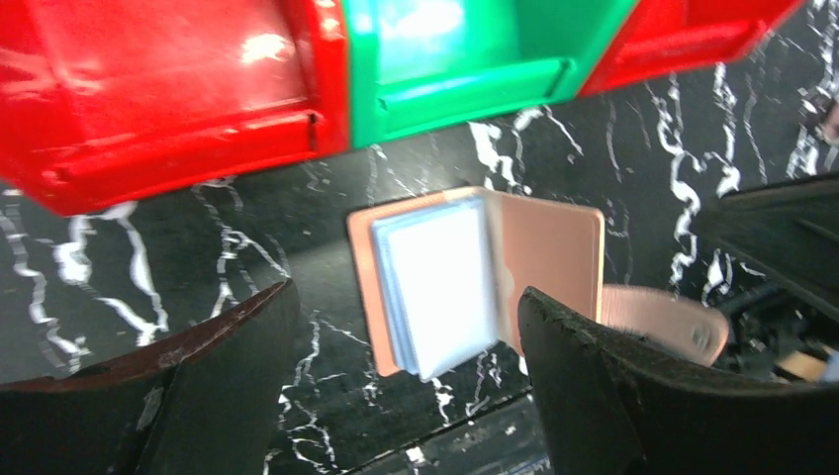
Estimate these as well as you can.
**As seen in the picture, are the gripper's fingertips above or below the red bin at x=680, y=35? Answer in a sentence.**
In the picture, the gripper's fingertips are below the red bin at x=680, y=35.

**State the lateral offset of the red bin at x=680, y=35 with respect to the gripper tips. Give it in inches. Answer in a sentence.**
To line the gripper up with the red bin at x=680, y=35, it needs to move 5.5 inches right.

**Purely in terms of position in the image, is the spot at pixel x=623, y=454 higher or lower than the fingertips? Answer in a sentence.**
The spot at pixel x=623, y=454 is lower in the image.

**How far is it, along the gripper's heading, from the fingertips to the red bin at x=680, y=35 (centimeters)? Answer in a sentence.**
The forward distance from the fingertips along the gripper's axis to the red bin at x=680, y=35 is 14.0 centimeters.

